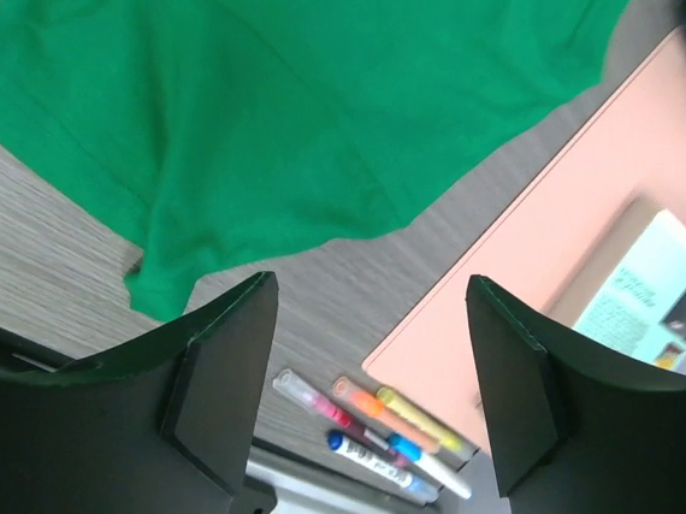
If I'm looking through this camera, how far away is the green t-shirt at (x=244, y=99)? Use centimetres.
21.6 centimetres.

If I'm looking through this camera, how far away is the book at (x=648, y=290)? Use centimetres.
34.2 centimetres.

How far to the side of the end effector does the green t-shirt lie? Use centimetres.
I'd say 5.9 centimetres to the left.

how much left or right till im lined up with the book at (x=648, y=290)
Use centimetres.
It comes to 20.0 centimetres to the right.

